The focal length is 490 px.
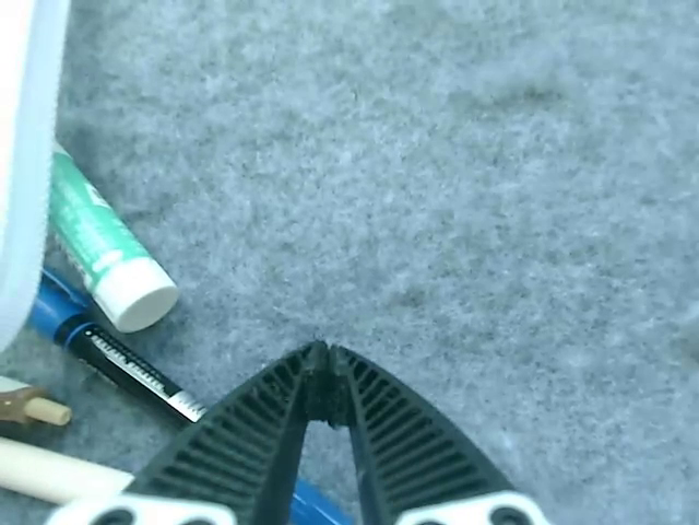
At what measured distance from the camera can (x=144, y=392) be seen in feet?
0.454

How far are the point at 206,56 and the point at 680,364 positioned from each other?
17.4 cm

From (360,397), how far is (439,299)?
0.160ft

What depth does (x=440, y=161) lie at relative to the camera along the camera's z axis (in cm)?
15.1

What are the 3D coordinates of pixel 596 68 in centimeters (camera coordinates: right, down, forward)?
(7.2, -6.0, 15.2)

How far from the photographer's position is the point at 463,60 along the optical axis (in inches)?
6.23

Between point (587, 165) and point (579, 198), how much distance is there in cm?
1.1

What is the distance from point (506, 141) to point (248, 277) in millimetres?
89

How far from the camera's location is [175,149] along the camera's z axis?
6.41 inches

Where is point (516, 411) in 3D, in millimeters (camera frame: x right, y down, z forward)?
(42, 40, 134)

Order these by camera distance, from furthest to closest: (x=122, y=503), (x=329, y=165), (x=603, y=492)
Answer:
(x=329, y=165) → (x=603, y=492) → (x=122, y=503)

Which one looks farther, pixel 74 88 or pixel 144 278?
pixel 74 88

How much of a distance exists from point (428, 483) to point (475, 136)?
0.106m

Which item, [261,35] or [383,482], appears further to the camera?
[261,35]

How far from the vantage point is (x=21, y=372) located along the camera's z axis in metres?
0.152

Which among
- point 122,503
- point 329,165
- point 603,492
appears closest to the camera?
point 122,503

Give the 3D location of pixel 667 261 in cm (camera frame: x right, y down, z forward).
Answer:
(8.5, 0.0, 13.7)

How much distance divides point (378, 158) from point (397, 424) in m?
0.087

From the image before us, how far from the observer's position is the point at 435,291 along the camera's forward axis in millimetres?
142

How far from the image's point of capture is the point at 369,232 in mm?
148

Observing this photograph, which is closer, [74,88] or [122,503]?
[122,503]

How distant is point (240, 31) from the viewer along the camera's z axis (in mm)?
171

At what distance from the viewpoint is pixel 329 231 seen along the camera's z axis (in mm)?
150
